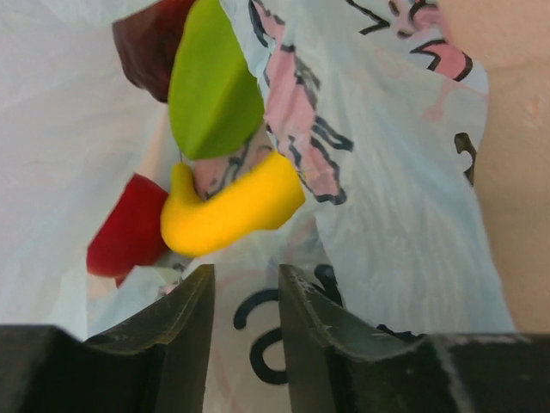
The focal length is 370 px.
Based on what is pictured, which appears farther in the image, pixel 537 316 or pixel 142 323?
pixel 537 316

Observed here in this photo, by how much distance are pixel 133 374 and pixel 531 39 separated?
0.153 meters

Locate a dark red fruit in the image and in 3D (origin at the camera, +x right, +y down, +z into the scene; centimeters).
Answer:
(146,39), at (-7.6, -9.9, 21.6)

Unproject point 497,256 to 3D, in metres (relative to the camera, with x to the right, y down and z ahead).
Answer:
(0.074, 0.017, 0.128)

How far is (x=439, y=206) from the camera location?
105 mm

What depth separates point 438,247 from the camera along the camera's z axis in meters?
0.105

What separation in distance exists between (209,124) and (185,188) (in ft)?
0.187

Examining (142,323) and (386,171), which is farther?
(386,171)

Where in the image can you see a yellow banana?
(233, 206)

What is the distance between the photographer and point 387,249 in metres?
0.109

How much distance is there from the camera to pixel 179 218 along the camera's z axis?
210 millimetres

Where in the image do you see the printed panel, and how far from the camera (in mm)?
(386,197), 108 mm

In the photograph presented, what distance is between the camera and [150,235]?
0.231 meters

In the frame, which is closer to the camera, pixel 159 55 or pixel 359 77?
pixel 359 77

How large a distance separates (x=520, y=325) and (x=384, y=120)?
3.09 inches

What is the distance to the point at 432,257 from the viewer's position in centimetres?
10.5

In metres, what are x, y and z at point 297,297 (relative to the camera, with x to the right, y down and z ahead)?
(0.006, 0.026, 0.108)

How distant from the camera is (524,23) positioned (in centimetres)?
13.1

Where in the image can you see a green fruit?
[214,86]

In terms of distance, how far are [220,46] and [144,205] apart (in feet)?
0.362

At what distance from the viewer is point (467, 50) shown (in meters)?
0.143
